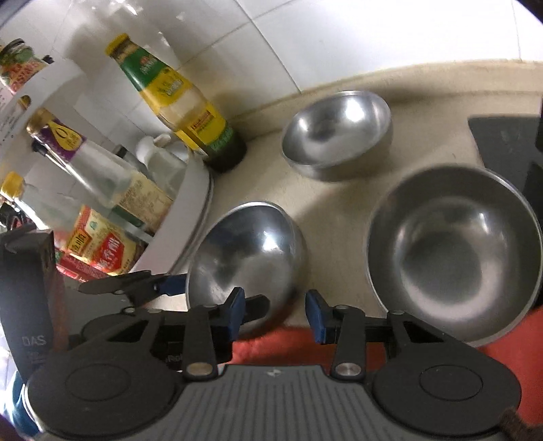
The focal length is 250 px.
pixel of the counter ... (x=340, y=211)
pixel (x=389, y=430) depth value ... 3 cm
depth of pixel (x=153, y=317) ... 8 cm
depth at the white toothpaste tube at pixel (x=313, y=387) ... no white toothpaste tube in view
